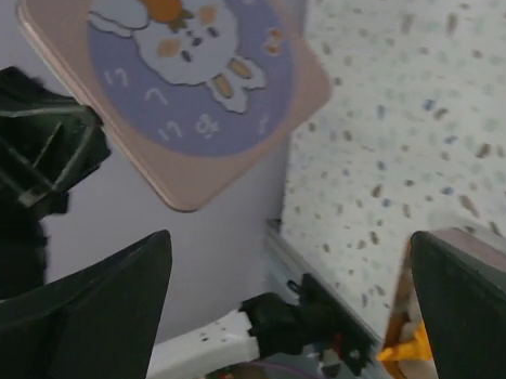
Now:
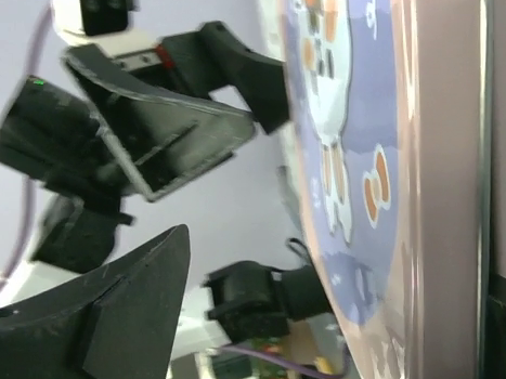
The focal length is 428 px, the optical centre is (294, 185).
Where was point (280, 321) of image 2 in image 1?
[301, 340]
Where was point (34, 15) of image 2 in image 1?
hidden
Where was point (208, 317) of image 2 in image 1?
[249, 335]
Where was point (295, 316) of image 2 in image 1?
[306, 340]
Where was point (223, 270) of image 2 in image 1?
[253, 299]
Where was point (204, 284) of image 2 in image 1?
[240, 309]
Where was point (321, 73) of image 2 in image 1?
moved
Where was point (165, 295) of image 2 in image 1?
on the gripper
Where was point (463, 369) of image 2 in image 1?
on the gripper
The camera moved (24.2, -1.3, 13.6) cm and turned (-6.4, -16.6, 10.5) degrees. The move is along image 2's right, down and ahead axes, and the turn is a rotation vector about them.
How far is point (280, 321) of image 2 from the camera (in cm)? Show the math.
Same point in image 1: (301, 340)
Lens distortion: small
With the camera's turn undone = (301, 340) rotated by (6.4, 16.6, -10.5) degrees = (451, 279)
Shift in x = 451 - 280 = 171 px
Pixels from centre = 451 - 294 = 157 px
Depth = (focal length * move right - pixels from centre * move ahead) / shift = (428 * 24.2 - 157 * 13.6) / 171 = (10357.6 - 2135.2) / 171 = 8222.4 / 171 = 48.1 cm
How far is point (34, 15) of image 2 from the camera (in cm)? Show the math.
Same point in image 1: hidden, so can't triangulate
Estimated depth: about 58.9 cm
